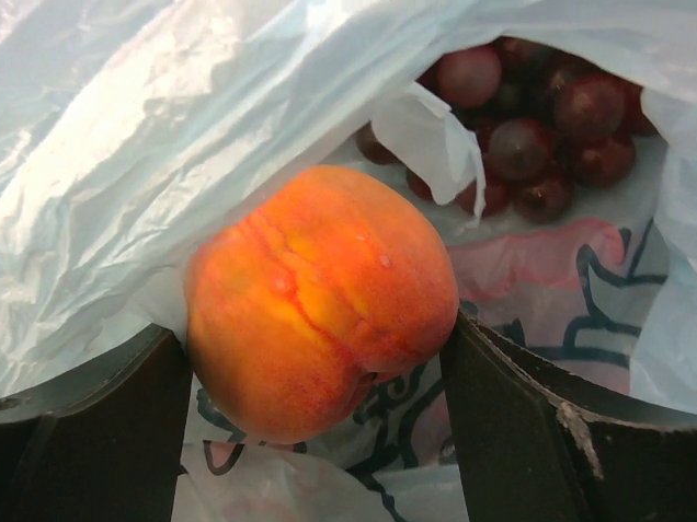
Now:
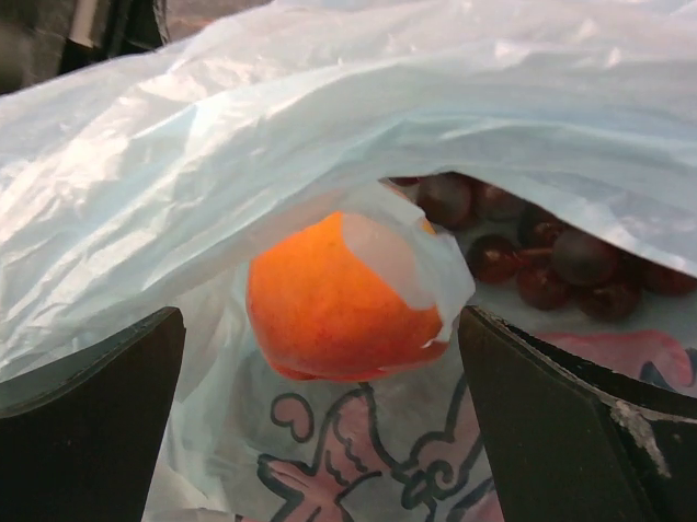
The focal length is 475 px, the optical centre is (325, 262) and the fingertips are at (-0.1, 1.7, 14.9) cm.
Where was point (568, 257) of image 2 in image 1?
[504, 152]
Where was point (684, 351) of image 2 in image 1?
[617, 232]
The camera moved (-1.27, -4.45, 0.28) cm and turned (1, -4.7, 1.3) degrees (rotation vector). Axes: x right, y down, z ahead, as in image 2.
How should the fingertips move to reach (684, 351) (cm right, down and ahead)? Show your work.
Match in image 1: (617, 232)
Lens distortion: small
Corrected for the turn = (617, 232) rotated by (-1, 4.7, -1.3) degrees = (673, 231)
Parallax in y = 231 - 351 = -120 px
Pixels from centre = 231 - 262 = -31 px
Depth = (focal length * move down - pixels from centre * move ahead) / parallax = (475 * (-4.45) - (-31) * 0.28) / (-120) = (-2113.75 - (-8.68)) / (-120) = -2105.07 / (-120) = 17.5 cm
Right of the camera ~ 13.4 cm
Down from the camera ~ 3.3 cm
Offset = (right, down, depth) - fingertips = (13.4, 3.3, 17.5) - (-0.1, 1.7, 14.9) = (13.5, 1.6, 2.6) cm
Between the fingers? no
